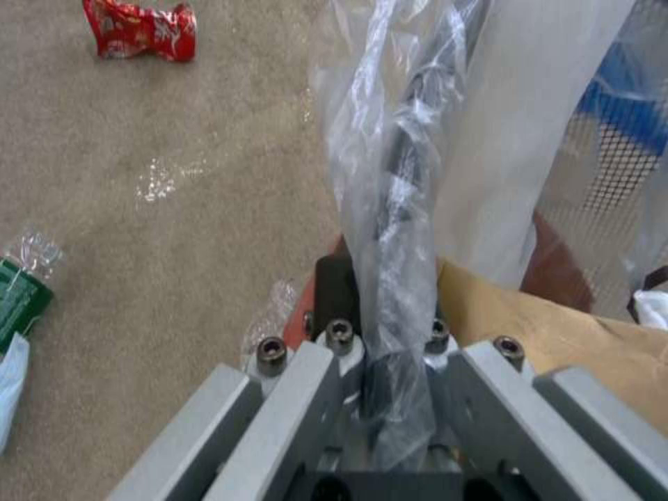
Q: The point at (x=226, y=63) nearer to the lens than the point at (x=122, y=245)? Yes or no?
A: No
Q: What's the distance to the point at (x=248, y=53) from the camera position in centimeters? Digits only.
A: 54.0
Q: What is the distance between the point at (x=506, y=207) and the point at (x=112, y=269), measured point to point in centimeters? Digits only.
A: 40.7
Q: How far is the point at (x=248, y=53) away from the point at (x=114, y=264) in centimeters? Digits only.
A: 31.1
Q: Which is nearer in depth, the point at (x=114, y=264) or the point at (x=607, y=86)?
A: point at (x=607, y=86)
